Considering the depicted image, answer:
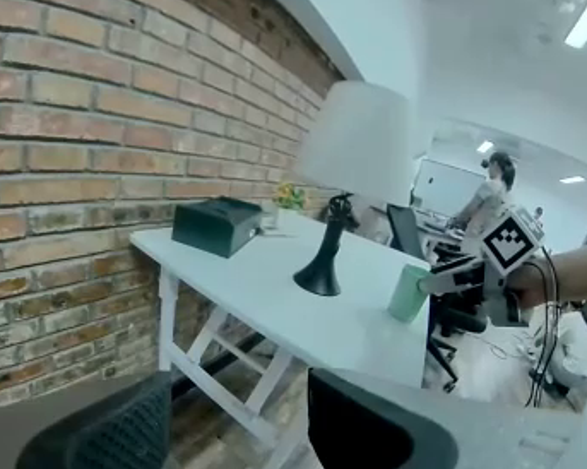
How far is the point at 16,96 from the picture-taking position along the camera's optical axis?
23.9cm

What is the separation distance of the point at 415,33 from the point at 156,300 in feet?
8.233

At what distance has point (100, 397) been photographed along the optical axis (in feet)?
0.180

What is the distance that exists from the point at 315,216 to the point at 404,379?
119.6cm

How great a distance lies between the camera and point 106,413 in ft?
0.162

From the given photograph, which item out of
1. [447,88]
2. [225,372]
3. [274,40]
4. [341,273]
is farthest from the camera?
[447,88]

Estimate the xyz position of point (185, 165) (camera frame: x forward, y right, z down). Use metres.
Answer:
(0.603, -0.266, -0.177)

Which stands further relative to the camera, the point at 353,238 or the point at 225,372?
the point at 225,372

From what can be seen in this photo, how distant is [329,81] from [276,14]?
477 mm

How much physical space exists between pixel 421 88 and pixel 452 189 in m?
2.147

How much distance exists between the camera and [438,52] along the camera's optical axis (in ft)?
8.253

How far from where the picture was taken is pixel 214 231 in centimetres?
51.4

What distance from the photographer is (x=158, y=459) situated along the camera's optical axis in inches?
2.77

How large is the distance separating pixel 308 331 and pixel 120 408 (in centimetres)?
33.4

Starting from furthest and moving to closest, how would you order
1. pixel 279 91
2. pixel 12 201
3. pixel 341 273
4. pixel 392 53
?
pixel 392 53 > pixel 279 91 > pixel 341 273 > pixel 12 201

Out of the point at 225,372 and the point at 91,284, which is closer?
the point at 91,284

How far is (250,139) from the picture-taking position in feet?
2.595

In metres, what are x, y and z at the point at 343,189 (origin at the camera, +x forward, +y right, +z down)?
(0.383, 0.073, -0.066)

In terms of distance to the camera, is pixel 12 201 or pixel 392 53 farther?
pixel 392 53

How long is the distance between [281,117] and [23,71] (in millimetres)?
775

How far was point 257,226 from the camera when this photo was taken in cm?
71.4

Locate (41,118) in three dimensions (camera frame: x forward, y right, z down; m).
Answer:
(0.289, -0.408, -0.202)

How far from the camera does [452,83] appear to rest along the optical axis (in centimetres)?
279.6
